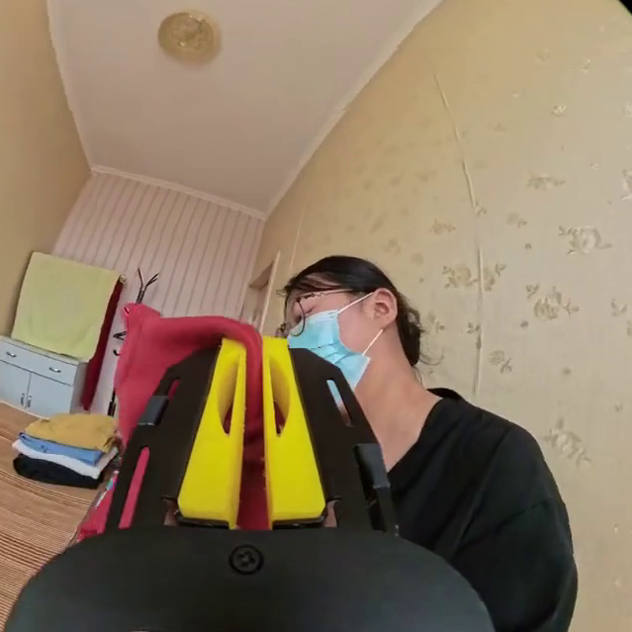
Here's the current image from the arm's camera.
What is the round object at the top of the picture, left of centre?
It is a round, yellowish light fixture on the ceiling.
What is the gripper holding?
A piece of red fabric.
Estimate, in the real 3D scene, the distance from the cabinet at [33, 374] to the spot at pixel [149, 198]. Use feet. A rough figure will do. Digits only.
9
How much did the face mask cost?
Can't tell from the photo.
